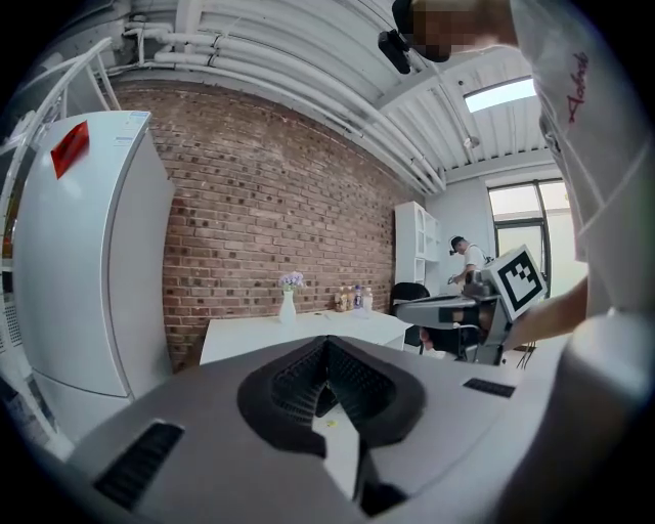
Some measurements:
Depth-wise, which is further back, the spot at (348, 234) or the spot at (266, 161)?
spot at (348, 234)

Checking: how far is the spot at (317, 269) from my camera right now? Answer in meters. Number only.
1.22

Is the camera more than 0.8m away from the spot at (421, 233)? True or false?
true

Which is nearer to the camera, would you say: the spot at (404, 174) or the spot at (399, 306)?
spot at (399, 306)

I want to know how far the spot at (401, 193) is from the camera. Answer in meters. Number only.
2.02

Give me the direct distance from the spot at (421, 233) to the spot at (399, 306). Answer in meters. Number only.
1.81

